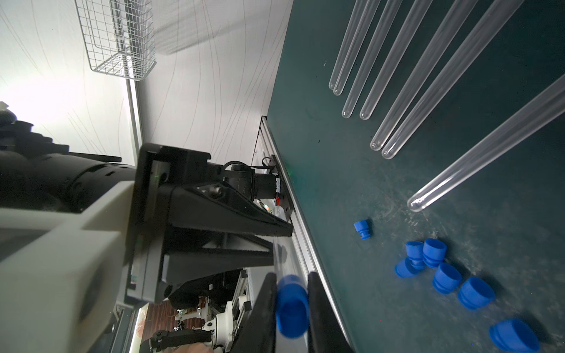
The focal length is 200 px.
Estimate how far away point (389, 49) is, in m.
0.238
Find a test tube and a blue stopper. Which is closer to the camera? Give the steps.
Test tube: pixel (469, 52), depth ~ 16.3 cm
Blue stopper: pixel (293, 309), depth ~ 7.7 cm
Compare the depths: 7.7 < 16.3
Closer to the camera: blue stopper
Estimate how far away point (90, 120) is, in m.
0.580
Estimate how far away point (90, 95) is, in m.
0.546
